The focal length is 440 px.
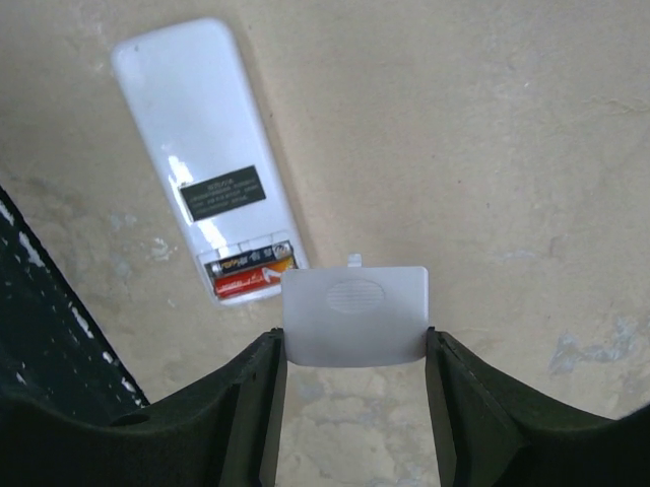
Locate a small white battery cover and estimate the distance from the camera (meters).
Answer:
(359, 318), 0.144 meters

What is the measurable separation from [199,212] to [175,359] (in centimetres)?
9.7

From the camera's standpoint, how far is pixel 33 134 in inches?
8.68

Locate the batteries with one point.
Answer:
[250,275]

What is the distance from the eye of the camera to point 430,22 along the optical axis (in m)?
0.208

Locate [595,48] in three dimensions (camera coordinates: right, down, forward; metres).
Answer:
(0.138, -0.100, 0.213)

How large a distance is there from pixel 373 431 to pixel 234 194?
0.176 m

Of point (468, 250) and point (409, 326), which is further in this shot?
point (468, 250)

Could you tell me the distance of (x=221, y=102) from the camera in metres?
0.201

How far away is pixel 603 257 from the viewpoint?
9.76 inches

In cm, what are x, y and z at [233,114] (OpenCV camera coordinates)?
(-4.1, -5.8, 20.2)

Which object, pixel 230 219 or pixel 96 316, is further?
pixel 96 316

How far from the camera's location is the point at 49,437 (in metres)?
0.038

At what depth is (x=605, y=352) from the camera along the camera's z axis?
0.883 feet

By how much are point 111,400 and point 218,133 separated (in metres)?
0.170

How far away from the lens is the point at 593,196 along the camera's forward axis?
0.237 m

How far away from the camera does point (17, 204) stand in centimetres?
23.1

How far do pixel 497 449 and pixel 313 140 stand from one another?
183mm

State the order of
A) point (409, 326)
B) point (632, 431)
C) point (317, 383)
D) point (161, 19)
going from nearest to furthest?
point (632, 431) → point (409, 326) → point (161, 19) → point (317, 383)
